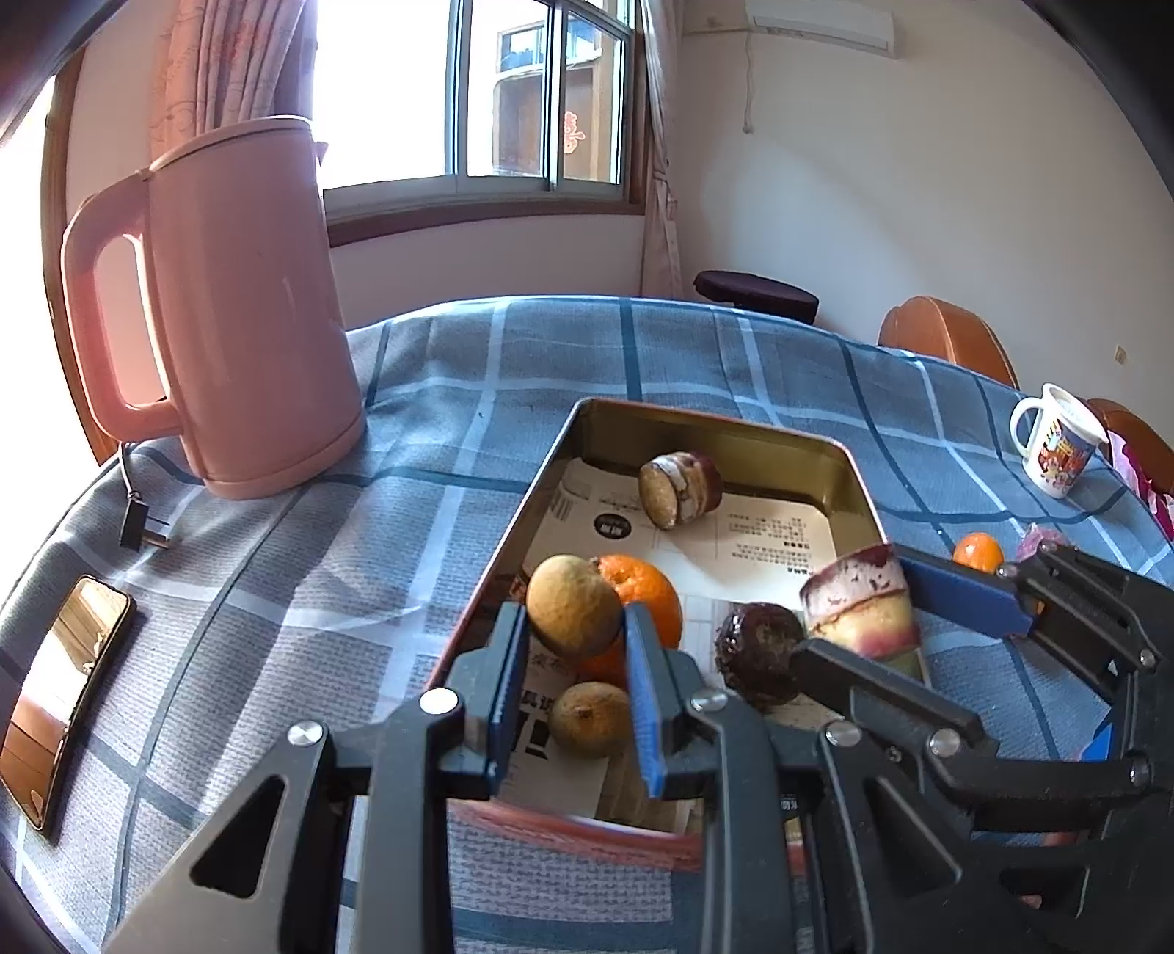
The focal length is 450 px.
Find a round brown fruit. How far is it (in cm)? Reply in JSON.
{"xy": [572, 607], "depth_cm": 11.0}
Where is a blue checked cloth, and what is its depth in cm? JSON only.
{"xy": [299, 604], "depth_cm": 17.1}
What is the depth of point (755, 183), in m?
1.805
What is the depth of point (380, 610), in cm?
17.4
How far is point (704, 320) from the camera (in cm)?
34.7
